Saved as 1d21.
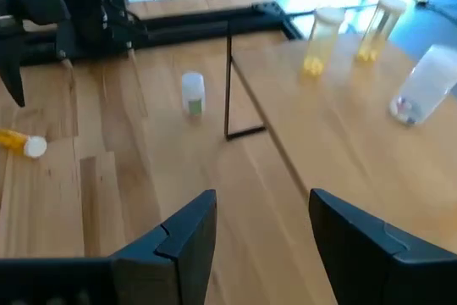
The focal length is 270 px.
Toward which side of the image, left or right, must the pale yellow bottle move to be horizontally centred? left
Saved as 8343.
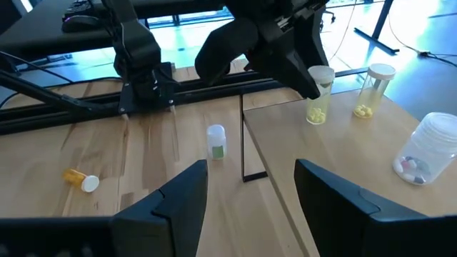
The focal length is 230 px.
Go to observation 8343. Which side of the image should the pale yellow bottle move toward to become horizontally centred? left
